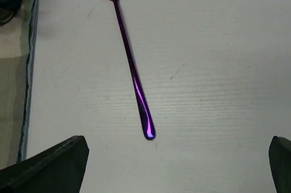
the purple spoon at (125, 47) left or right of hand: Left
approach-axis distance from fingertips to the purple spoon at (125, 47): 0.164 m
